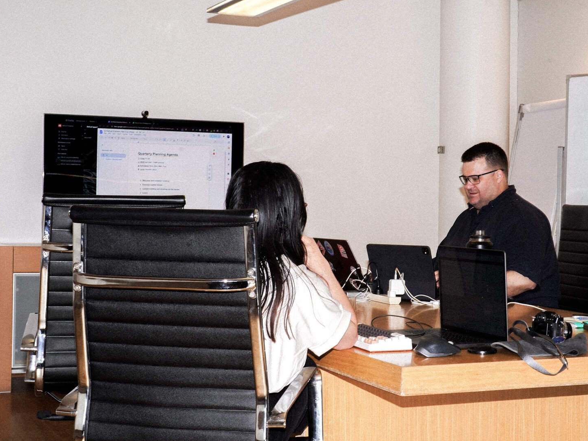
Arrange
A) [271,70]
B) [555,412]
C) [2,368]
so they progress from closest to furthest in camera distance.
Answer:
[555,412] → [2,368] → [271,70]

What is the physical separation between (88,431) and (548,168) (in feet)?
14.4

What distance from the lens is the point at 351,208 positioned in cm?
567

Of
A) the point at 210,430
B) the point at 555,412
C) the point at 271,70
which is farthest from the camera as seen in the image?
the point at 271,70

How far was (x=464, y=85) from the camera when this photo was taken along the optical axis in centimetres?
564

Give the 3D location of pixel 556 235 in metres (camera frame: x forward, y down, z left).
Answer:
(5.17, 0.11, -1.96)

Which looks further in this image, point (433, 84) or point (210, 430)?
point (433, 84)

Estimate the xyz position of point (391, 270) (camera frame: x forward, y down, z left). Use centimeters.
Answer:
(311, 22, -43)

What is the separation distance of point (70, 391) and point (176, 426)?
98cm

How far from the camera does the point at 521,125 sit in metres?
5.60

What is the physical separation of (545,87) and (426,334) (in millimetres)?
3962

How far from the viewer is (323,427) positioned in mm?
2293

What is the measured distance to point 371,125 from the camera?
5713mm

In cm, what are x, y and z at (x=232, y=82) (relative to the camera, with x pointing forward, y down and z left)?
(536, -103, 46)

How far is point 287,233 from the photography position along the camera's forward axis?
1.81 meters

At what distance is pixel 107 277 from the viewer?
5.42 ft

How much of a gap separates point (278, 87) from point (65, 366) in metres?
3.27

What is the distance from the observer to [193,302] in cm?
163

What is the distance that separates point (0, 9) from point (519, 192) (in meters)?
3.98

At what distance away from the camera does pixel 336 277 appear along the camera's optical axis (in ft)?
11.1

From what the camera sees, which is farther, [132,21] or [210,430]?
[132,21]

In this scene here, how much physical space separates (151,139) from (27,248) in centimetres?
113

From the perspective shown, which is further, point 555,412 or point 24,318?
point 24,318
